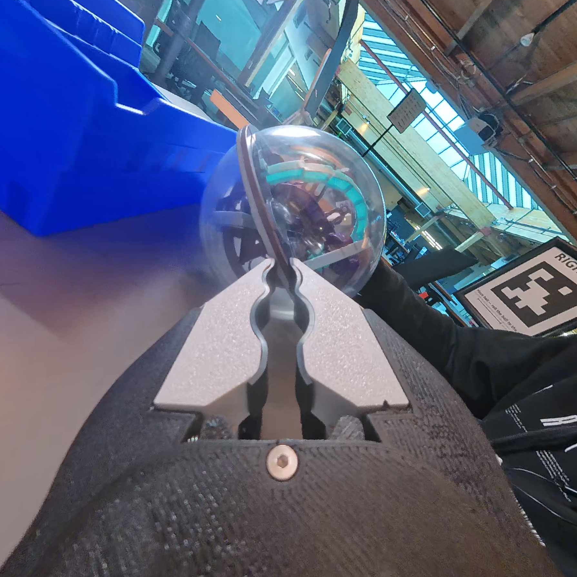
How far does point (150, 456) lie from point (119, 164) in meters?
0.159

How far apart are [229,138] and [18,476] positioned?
9.68 inches

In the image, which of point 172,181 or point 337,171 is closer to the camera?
point 337,171

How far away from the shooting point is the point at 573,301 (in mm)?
686

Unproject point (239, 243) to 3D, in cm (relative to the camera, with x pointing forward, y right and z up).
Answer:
(16.3, -3.2, 2.9)

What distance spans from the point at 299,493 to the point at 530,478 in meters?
0.372

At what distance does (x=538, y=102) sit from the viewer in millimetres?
3780

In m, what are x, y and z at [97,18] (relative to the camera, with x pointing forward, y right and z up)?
(0.265, -0.202, 0.285)

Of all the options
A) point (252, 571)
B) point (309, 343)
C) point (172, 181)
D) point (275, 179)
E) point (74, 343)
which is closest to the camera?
point (252, 571)

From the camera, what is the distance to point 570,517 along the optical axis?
0.234m

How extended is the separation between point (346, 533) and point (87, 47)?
443 millimetres

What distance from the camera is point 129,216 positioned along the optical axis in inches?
8.44

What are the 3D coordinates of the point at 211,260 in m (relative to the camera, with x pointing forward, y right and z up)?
(0.178, -0.054, 0.020)

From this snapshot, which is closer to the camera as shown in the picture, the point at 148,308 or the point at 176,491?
the point at 176,491

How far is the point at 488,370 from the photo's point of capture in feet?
1.262

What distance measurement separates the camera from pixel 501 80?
3968 millimetres

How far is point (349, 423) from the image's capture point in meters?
0.061

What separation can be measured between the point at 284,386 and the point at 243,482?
168mm

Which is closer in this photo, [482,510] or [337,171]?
[482,510]

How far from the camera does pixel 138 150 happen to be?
0.491 ft

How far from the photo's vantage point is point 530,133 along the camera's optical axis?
4.161 m

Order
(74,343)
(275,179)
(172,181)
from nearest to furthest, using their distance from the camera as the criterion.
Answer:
(74,343)
(275,179)
(172,181)

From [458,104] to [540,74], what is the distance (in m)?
1.026
